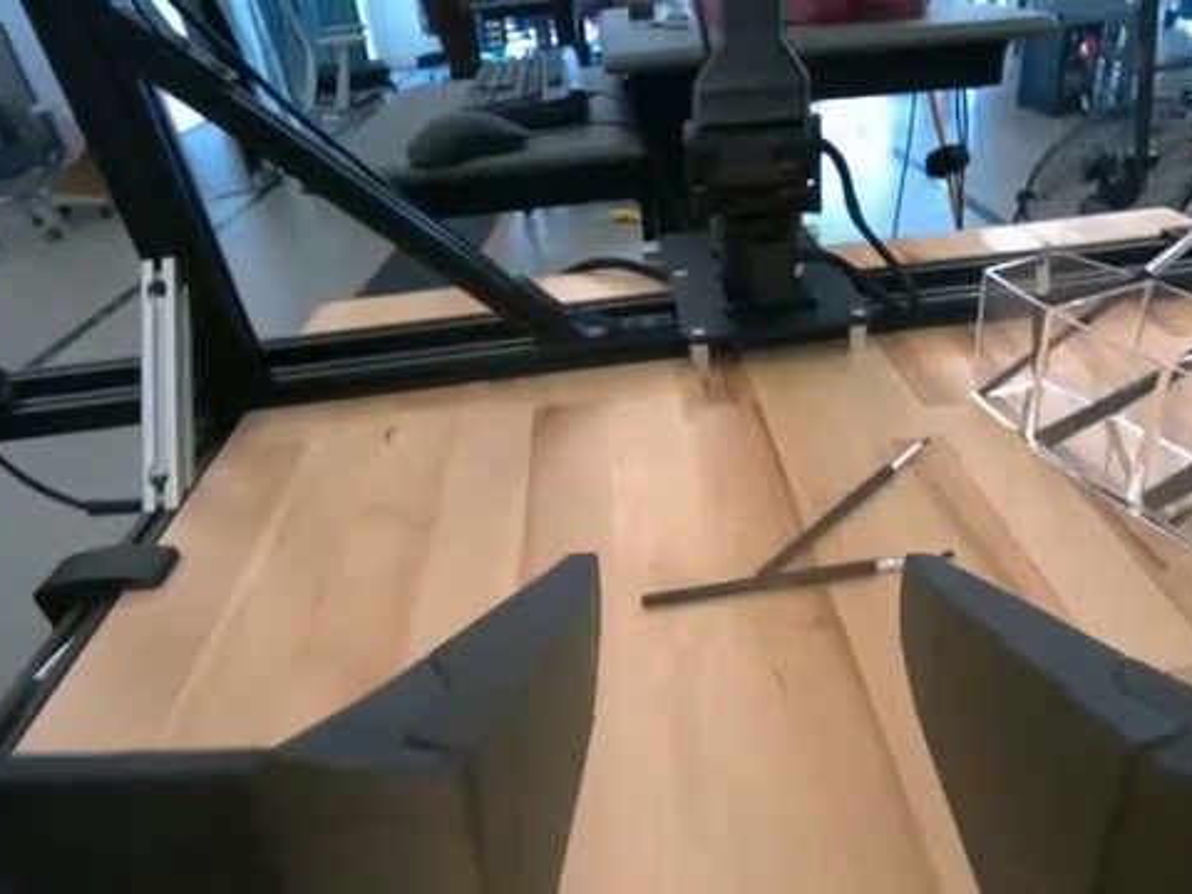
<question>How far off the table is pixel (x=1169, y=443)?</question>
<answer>32mm</answer>
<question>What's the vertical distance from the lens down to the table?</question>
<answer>252mm</answer>
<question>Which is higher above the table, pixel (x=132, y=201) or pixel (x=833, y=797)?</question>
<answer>pixel (x=132, y=201)</answer>
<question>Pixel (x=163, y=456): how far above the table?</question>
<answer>19mm</answer>
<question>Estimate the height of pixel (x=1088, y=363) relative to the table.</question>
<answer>53mm</answer>
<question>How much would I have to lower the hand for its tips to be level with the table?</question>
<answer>176mm</answer>
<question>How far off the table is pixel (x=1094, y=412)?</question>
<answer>31mm</answer>
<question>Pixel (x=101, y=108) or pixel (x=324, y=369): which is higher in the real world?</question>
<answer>pixel (x=101, y=108)</answer>
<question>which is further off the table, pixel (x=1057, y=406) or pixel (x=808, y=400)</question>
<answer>pixel (x=1057, y=406)</answer>
